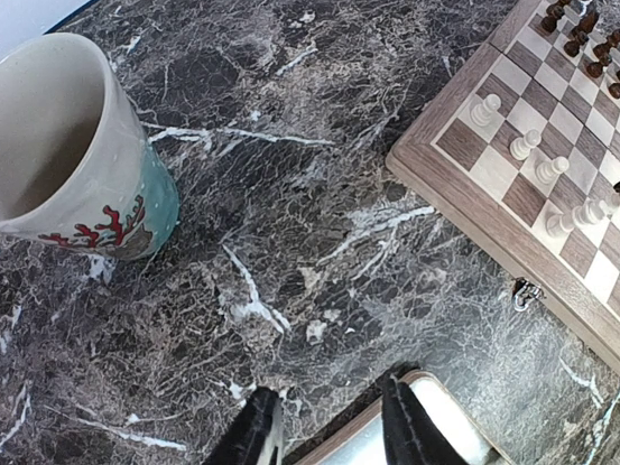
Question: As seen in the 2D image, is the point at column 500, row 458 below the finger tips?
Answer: Yes

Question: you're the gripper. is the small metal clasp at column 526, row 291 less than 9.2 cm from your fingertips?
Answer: No

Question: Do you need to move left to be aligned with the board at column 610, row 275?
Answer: No

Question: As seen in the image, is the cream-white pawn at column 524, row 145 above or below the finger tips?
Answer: Above

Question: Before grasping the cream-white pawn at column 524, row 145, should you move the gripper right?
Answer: Yes

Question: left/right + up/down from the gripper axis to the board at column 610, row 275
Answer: Right by 22.1 cm and down by 6.5 cm

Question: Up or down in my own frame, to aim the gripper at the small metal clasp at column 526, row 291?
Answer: Down

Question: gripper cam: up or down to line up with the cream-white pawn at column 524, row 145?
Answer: Up

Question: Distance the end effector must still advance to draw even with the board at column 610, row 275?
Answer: 13.2 cm

